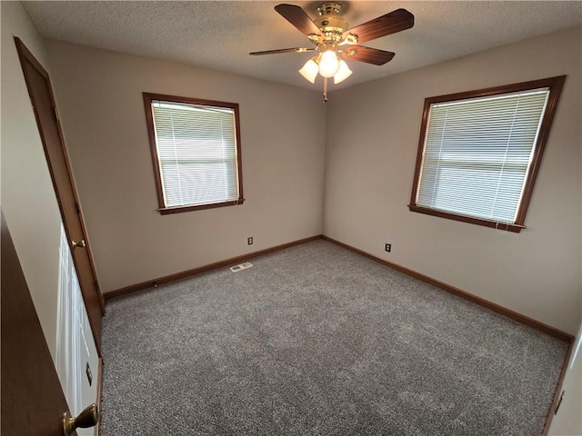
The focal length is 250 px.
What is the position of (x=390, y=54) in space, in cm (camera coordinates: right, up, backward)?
(70, 114, -178)

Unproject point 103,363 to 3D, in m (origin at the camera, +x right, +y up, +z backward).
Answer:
(-1.37, -1.07, -1.85)

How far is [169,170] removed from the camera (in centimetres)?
273

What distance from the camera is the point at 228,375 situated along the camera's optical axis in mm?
1769

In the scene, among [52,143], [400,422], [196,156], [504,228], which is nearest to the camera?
[400,422]

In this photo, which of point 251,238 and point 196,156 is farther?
point 251,238

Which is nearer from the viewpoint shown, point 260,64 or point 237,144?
point 260,64

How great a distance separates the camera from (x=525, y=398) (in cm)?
162

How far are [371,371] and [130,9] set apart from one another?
2898 millimetres

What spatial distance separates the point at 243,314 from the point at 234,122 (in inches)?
85.4

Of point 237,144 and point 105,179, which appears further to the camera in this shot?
point 237,144

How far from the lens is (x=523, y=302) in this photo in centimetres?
231

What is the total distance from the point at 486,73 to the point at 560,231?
148cm

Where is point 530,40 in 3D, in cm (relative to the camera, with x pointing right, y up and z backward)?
(187, 139, -198)

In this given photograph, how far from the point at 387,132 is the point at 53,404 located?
3387 millimetres

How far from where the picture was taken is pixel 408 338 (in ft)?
6.98

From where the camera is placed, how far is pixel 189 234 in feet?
9.91

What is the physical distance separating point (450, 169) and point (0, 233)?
3.13 m

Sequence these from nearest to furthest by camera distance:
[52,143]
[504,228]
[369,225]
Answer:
[52,143] → [504,228] → [369,225]

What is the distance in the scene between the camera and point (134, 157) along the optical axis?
8.22 ft

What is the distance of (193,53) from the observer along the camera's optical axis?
7.57 feet

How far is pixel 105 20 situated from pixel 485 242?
11.8 ft

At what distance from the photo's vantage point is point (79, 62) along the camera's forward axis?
6.94 feet
